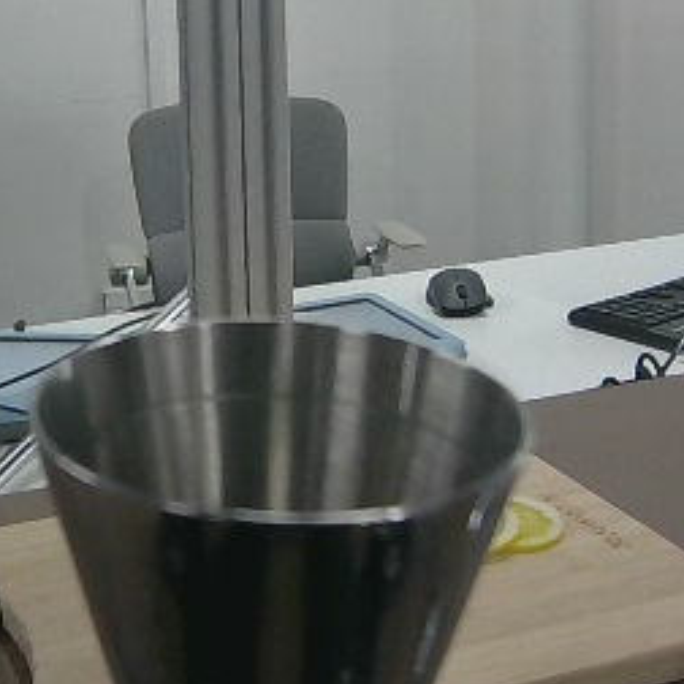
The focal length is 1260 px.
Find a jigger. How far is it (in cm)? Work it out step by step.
Pixel: (313, 593)
Opposite edges: (77, 571), (476, 571)
Span in the image = 476 - 77 = 399 px
Real span ~ 6.4 cm
Distance from the camera = focal length * real span / span in the image = 1260 * 6.4 / 399 = 20.2 cm
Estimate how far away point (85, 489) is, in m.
0.200
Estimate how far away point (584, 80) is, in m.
2.758
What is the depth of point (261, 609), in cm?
18.9
